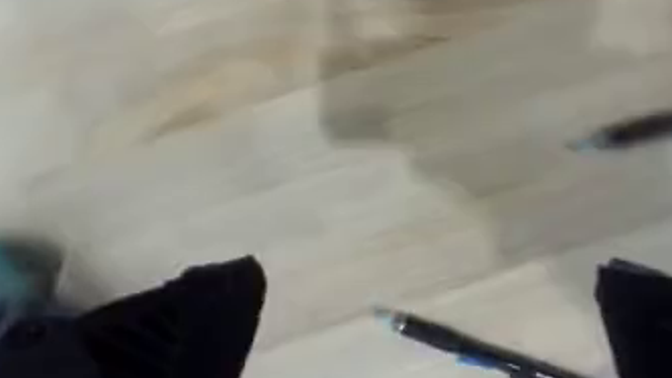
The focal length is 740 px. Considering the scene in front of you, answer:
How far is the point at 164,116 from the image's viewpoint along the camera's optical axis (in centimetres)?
41.5

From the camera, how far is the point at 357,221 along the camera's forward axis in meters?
0.418

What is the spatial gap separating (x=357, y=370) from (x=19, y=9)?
0.884 feet

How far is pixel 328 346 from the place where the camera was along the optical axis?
44.0cm

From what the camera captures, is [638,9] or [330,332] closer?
[638,9]

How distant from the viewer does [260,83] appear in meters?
0.405

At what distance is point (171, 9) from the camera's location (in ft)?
1.313

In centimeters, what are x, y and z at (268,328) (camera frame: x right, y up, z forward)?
(-3.9, -8.3, 44.1)

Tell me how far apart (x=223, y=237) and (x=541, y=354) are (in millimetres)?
198

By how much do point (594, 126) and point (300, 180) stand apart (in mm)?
163

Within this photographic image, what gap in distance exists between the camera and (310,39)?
1.298 feet

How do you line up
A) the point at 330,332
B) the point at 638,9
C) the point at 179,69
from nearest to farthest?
the point at 638,9 < the point at 179,69 < the point at 330,332

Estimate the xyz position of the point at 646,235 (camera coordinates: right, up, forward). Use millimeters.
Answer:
(176, -26, 402)

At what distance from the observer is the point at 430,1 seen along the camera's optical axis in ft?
1.259

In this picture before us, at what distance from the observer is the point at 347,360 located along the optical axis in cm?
44.2

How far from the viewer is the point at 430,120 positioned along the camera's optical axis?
0.399 meters

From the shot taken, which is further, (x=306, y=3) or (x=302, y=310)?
(x=302, y=310)

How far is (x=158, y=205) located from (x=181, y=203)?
1.3 cm

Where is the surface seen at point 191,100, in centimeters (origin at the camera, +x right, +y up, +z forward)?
(-7.6, 4.7, 41.1)

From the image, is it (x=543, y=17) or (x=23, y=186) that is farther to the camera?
(x=23, y=186)

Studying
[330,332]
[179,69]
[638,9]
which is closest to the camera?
[638,9]

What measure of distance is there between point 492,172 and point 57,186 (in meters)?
0.241

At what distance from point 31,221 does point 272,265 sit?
136mm
